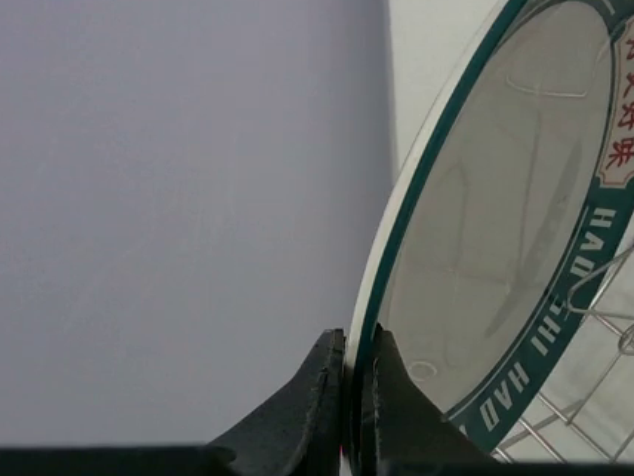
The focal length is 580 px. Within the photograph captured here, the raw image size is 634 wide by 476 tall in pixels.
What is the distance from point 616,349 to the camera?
31.3cm

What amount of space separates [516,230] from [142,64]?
269 millimetres

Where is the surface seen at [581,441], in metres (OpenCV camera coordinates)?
(0.161, 0.124, 0.329)

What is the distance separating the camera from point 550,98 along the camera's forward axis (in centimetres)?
18.9

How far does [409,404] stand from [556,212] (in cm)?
15.4

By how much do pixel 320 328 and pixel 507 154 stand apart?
0.928 feet

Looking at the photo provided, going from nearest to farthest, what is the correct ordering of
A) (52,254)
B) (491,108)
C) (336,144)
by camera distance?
1. (491,108)
2. (52,254)
3. (336,144)

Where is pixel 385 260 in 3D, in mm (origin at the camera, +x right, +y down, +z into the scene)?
(14, 5, 116)

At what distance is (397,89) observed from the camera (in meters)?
0.458

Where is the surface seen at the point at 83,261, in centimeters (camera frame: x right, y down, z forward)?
(-13.2, 1.4, 34.7)

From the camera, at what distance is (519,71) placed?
0.571ft

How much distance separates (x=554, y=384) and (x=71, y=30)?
0.356 meters

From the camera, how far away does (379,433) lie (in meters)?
0.078

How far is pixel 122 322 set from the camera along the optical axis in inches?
14.05

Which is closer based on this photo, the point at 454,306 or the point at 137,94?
the point at 454,306

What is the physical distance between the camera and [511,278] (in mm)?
214

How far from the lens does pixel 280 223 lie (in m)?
0.432

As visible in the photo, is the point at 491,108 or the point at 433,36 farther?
the point at 433,36

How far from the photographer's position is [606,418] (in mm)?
317

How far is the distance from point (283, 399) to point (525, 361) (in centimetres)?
16.8

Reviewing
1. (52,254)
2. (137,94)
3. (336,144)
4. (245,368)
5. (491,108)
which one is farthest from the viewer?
(336,144)

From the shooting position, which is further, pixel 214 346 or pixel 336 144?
pixel 336 144

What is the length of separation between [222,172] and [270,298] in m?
0.094
